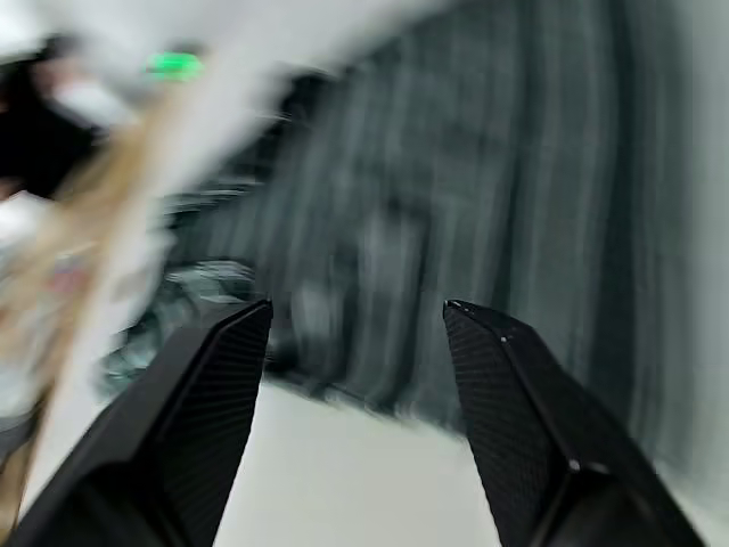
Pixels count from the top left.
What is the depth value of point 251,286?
10.4 inches.
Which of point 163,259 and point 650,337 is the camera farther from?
Point 163,259.
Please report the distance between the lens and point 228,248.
12.1 inches.
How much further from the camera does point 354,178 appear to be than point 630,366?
4.9 inches.
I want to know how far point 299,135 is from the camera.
11.9 inches.
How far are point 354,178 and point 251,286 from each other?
4.5 inches.
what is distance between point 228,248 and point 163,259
5.0 inches.
